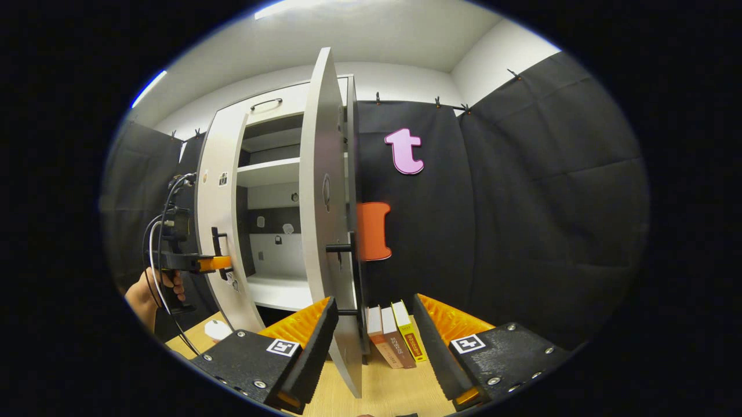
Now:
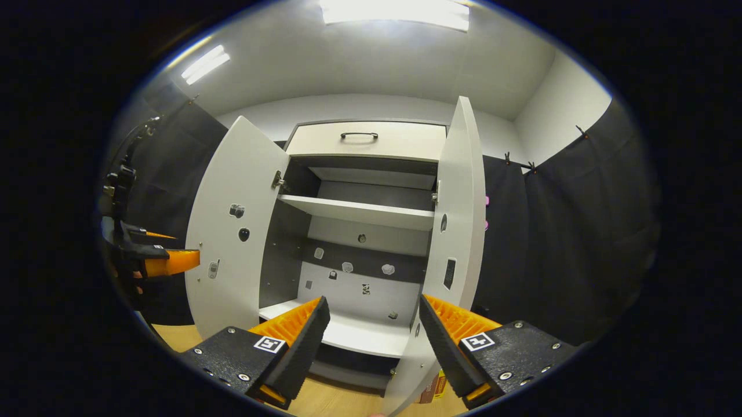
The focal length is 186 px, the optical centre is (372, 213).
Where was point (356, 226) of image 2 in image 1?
[287, 187]
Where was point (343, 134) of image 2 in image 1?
[252, 107]
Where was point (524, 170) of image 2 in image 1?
[457, 112]
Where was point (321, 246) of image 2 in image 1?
[261, 214]
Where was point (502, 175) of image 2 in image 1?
[433, 117]
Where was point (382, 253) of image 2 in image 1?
hidden
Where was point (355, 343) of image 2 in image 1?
[310, 301]
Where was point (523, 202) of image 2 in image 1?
[458, 141]
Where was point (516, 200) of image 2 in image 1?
[451, 139]
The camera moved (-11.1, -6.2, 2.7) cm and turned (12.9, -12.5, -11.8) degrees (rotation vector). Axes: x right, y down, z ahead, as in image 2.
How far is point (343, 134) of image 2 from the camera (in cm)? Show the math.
In image 1: (252, 107)
Lens distortion: too large to triangulate
Depth ≈ 53.8 cm
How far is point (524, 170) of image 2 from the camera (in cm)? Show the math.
In image 1: (457, 112)
Lens distortion: too large to triangulate
Depth ≈ 83.8 cm
